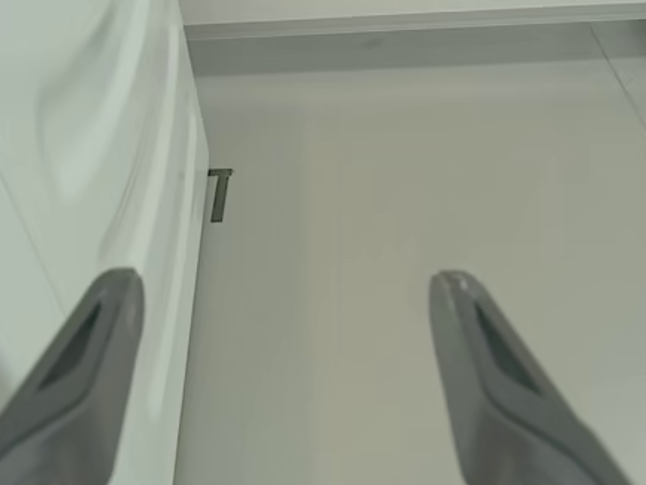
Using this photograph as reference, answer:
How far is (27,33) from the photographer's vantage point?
10.43 inches

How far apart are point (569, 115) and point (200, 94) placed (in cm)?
39.0

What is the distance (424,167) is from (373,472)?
1.041 feet

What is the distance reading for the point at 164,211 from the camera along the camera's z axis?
483mm

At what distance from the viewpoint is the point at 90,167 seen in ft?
1.094

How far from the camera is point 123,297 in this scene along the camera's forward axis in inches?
3.70

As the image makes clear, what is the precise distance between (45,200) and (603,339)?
0.433 metres

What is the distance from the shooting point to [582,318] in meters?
0.577

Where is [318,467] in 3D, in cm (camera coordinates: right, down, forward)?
(-0.4, 15.0, 49.2)

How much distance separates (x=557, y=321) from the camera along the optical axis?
57.5cm

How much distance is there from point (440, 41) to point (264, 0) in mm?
230

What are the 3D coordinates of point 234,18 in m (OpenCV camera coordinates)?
(-0.094, -0.238, 0.768)

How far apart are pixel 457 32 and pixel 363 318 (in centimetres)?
45.0

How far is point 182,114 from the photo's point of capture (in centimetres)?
57.0

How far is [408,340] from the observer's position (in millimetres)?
566

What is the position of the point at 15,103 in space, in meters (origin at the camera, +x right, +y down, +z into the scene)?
(-0.111, -0.050, 0.253)

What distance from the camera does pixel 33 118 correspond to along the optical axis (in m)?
0.267
